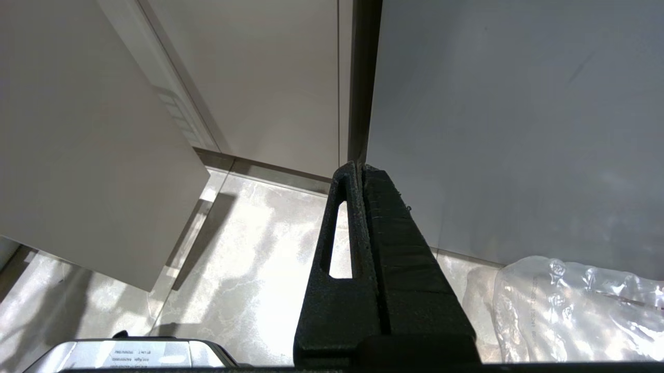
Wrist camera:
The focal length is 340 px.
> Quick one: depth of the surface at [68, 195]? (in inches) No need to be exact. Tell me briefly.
Measured from the camera, the surface at [68, 195] is 19 in away.
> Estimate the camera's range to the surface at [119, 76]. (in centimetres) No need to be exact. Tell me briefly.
The camera sees the surface at [119, 76] at a depth of 51 cm.
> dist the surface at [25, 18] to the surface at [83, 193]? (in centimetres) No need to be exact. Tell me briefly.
The surface at [83, 193] lies at a distance from the surface at [25, 18] of about 24 cm.
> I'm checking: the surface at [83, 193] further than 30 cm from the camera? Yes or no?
Yes.
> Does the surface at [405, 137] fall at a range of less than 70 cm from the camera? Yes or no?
Yes.
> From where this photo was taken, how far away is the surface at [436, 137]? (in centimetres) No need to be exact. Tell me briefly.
The camera sees the surface at [436, 137] at a depth of 47 cm.
